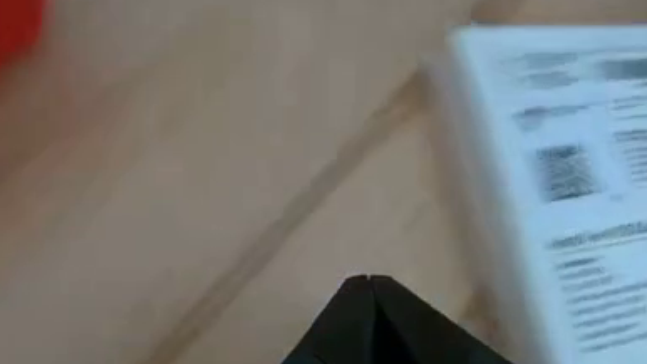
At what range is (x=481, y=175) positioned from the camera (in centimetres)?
13.1

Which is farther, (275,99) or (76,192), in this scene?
(275,99)

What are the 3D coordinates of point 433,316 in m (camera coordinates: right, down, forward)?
(0.017, 0.021, 0.085)

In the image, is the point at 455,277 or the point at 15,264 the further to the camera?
the point at 455,277

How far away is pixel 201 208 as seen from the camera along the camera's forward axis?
11.9cm

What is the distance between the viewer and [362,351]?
72 mm

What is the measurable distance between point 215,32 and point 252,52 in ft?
0.033

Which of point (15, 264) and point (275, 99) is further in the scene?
point (275, 99)

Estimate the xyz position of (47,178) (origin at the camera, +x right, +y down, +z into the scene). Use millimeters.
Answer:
(-58, -1, 112)

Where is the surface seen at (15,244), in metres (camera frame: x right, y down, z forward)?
(-0.061, 0.012, 0.106)

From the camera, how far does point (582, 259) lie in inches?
4.72

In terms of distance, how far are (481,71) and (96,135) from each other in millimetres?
90

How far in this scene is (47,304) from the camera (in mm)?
105

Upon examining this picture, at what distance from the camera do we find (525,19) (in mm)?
165

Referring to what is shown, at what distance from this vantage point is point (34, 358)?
0.101 meters

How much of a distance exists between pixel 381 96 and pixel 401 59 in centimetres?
1.3

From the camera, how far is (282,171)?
12.7 centimetres

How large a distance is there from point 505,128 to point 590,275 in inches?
1.49

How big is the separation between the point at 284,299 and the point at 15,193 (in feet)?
0.196

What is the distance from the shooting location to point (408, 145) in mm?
139

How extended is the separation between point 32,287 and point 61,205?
0.017 meters
